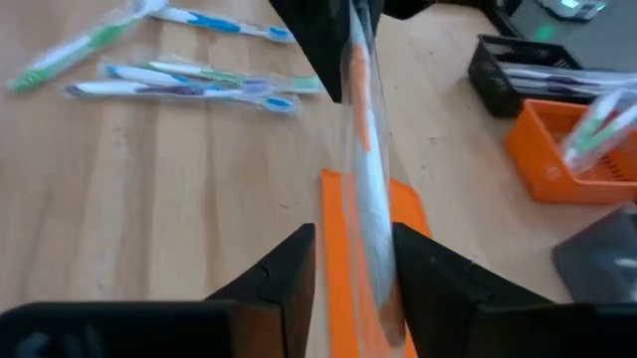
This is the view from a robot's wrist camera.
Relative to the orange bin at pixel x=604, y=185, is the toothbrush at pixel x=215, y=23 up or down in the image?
up

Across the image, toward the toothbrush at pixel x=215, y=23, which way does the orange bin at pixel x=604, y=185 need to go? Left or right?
left

